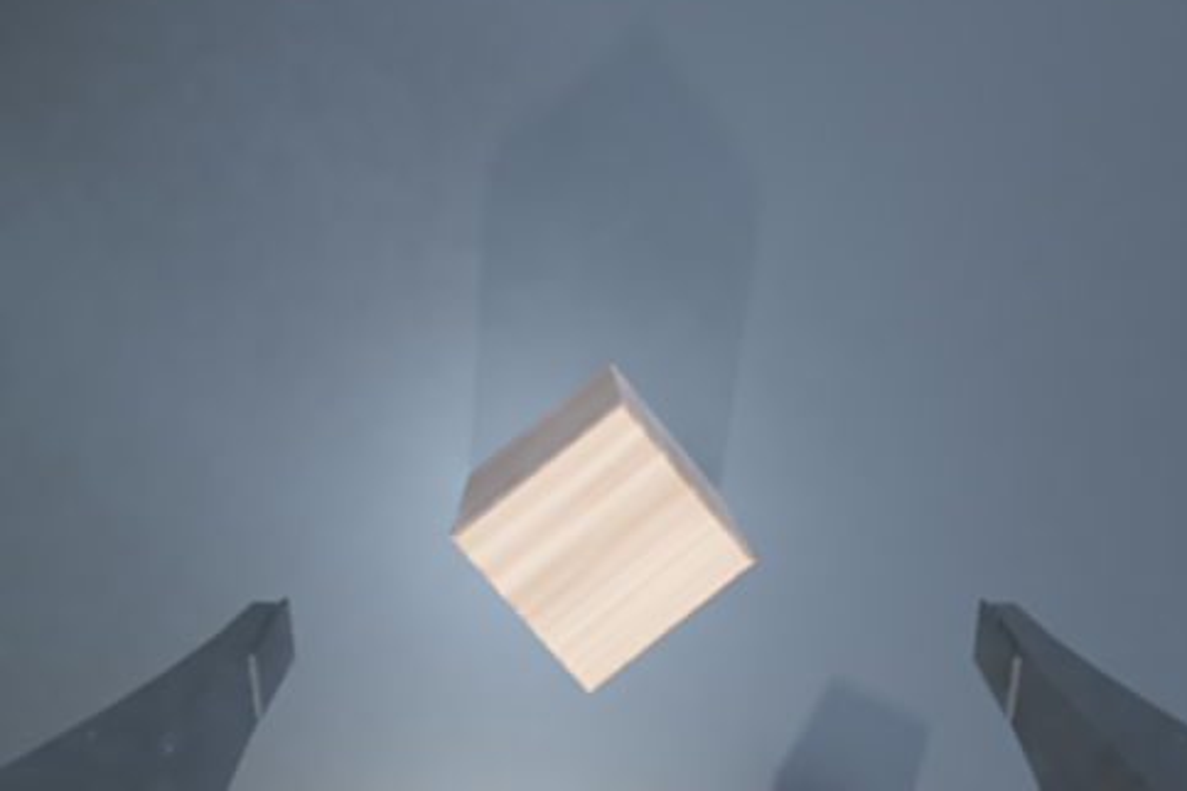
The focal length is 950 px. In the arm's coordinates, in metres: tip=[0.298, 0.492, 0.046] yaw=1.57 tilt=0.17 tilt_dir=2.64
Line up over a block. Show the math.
Block: at (598, 526)
Where the gripper would land: (614, 522)
Gap right in the image: about -0.004 m
Gap up in the image: about -0.001 m
Image right, in the arm's axes = (cos(yaw), sin(yaw)) = (cos(1.57), sin(1.57)) = (0.001, 1.000)
Image up, in the arm's axes = (-sin(yaw), cos(yaw)) = (-1.000, 0.001)
Move = gap right * image right + gap up * image up = -0.004 * (0.001, 1.000) + (-0.001) * (-1.000, 0.001) = (0.001, -0.004) m
New position = tip + move = (0.298, 0.492) + (0.001, -0.004) = (0.299, 0.488) m
Distance to move = sqrt(0.001^2 + (-0.004)^2) = 0.004 m
Lined up already (within 0.02 m)? 0.004 < 0.02, so yes
